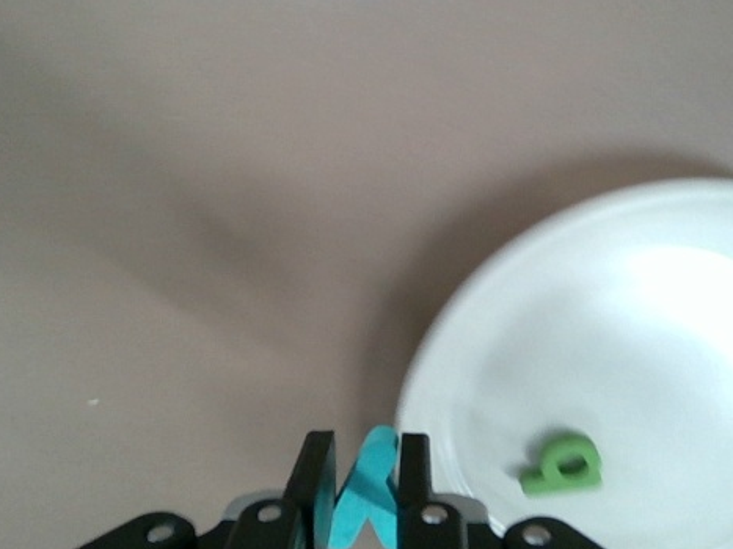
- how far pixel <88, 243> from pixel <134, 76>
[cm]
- The distance is about 6.2 cm.
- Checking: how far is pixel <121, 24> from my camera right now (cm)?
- Pixel <121, 24> sits about 19.7 cm away.
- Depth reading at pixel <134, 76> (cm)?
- 20.2 cm, roughly.
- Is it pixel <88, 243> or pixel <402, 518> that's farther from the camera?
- Pixel <88, 243> is the farther one.
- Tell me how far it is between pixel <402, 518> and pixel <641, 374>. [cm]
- It's about 14.9 cm.
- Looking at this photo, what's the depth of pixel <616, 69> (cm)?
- I'd estimate 19.6 cm.
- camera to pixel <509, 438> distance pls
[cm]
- Looks like 24.1 cm.
